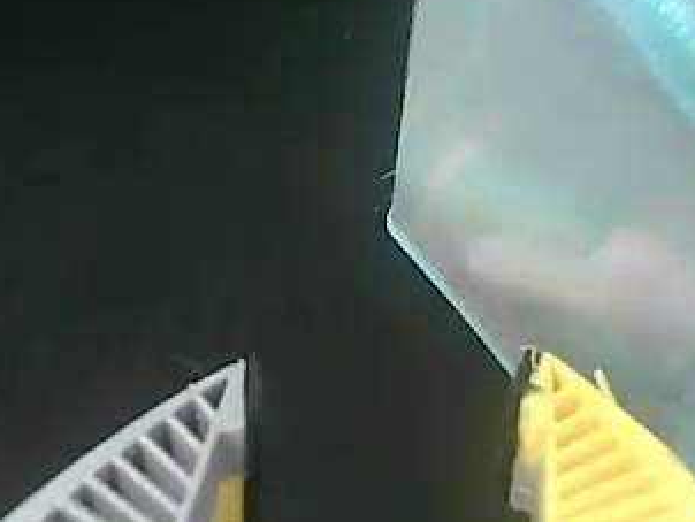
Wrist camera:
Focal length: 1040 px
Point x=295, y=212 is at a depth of 32.7 cm.
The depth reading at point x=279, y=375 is 31.0 cm.
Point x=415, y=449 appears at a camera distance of 30.4 cm.
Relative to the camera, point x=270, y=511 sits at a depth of 29.7 cm.
